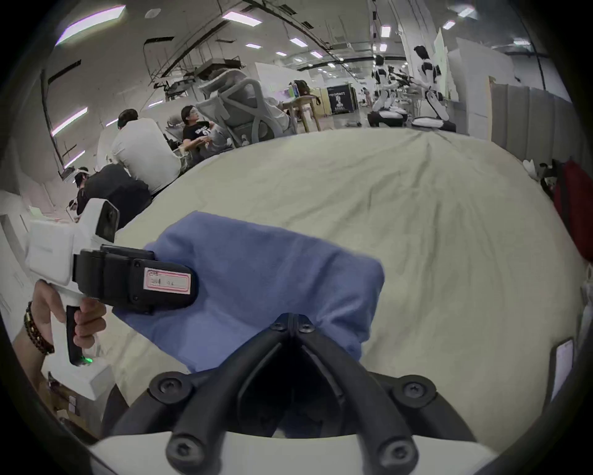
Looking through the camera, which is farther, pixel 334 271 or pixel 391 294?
pixel 391 294

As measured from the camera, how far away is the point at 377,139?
0.527m

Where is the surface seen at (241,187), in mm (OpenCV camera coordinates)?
(-145, -131, 435)

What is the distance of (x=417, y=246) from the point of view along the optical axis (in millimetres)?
173

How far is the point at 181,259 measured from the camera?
5.41 inches

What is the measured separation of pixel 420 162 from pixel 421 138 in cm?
30.9

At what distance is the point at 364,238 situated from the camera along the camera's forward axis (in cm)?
20.3

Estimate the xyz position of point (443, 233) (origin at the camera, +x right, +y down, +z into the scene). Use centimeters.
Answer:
(18.7, -0.6, 17.4)

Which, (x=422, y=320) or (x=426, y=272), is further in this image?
(x=426, y=272)

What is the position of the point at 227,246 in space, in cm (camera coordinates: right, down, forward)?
(-5.7, 0.7, 13.8)

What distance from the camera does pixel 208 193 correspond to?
0.492 meters

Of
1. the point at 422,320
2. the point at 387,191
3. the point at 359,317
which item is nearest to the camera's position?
the point at 359,317

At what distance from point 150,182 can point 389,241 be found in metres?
1.372

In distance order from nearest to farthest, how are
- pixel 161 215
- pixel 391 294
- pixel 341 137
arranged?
pixel 391 294, pixel 161 215, pixel 341 137

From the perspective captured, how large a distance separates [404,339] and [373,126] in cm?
373.2

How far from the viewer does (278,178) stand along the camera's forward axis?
0.411 meters

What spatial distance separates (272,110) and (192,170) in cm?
69.0

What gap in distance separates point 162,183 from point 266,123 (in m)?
0.851

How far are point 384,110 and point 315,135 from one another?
3.204 metres

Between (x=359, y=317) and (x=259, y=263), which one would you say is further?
(x=259, y=263)

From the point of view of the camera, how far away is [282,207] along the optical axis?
0.993 feet

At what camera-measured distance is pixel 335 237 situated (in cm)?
21.6

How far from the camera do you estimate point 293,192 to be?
0.335 meters
